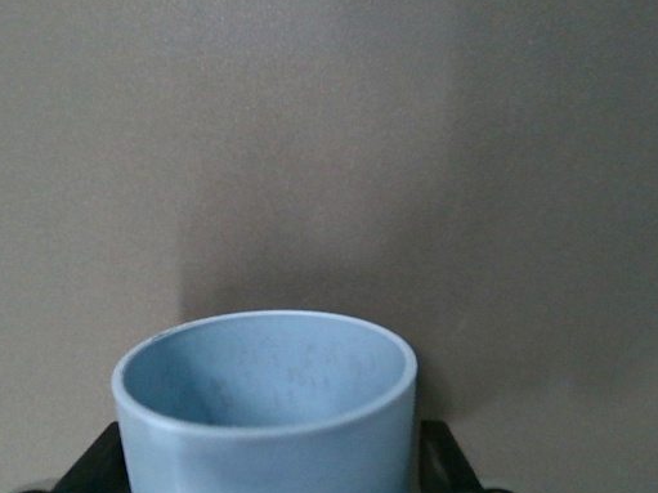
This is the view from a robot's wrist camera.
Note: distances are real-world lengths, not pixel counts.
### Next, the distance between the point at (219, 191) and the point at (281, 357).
6.0 cm

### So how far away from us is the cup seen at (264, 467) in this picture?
10.4 cm

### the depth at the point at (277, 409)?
16.3 cm

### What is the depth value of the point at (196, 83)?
16.8 cm

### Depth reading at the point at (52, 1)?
17.0 cm

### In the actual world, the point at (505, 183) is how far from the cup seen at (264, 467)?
11.2 cm

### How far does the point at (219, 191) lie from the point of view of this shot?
17.0 cm

